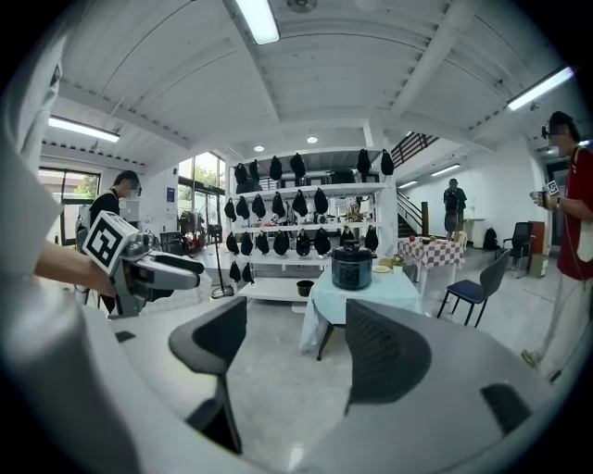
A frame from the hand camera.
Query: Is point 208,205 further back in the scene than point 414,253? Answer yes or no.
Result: Yes.
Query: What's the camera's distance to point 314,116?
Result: About 184 cm.
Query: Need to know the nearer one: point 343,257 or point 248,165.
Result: Point 343,257.
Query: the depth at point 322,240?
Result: About 143 cm.
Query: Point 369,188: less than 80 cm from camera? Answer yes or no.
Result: No.
